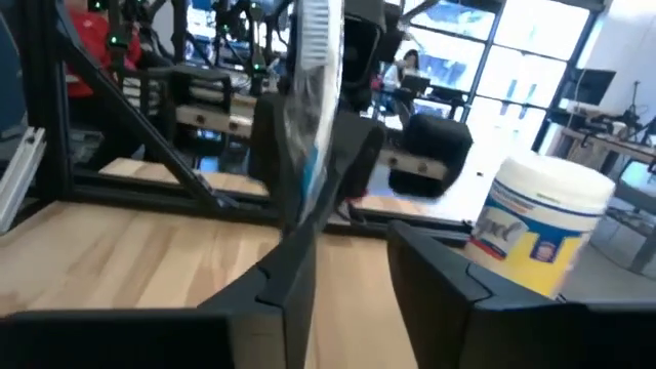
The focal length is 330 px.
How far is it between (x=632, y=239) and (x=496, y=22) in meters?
2.867

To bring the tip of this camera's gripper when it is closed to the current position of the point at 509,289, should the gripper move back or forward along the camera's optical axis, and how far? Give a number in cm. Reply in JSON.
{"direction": "back", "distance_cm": 4.5}

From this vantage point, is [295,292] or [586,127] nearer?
[295,292]

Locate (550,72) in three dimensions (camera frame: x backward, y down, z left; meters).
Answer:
(-4.250, -1.395, -2.893)

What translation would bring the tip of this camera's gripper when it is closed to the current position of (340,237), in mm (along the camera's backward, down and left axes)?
(-425, 72, -13)

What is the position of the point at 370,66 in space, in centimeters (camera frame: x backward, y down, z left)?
(-19.5, -6.7, -2.6)

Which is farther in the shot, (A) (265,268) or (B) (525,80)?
(B) (525,80)

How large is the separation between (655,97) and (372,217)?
417.9 centimetres

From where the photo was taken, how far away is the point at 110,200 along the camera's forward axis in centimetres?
48.6

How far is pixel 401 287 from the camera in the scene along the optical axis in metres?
0.092

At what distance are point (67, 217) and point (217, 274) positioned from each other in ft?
0.753

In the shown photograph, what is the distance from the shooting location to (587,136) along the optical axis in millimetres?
3039

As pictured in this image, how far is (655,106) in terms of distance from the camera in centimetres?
319.2

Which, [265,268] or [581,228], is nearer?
[265,268]

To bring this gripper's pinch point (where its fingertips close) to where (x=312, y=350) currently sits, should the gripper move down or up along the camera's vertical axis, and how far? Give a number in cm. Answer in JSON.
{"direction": "down", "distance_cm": 14.9}

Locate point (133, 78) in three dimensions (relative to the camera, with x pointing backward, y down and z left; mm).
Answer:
(-1458, -451, 847)

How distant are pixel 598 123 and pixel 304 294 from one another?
3973mm

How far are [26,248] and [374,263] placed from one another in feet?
1.412

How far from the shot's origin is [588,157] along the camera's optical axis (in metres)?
3.054

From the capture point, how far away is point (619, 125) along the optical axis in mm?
2850

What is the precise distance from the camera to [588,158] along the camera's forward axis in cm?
305.4

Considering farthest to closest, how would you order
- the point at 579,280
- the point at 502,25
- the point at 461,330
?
the point at 502,25
the point at 579,280
the point at 461,330

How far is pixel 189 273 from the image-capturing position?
39.4cm

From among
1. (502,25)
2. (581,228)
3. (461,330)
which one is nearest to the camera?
(461,330)

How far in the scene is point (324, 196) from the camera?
14.7 centimetres

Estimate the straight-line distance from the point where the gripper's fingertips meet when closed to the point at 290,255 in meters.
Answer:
0.036

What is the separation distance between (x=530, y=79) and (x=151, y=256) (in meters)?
5.031
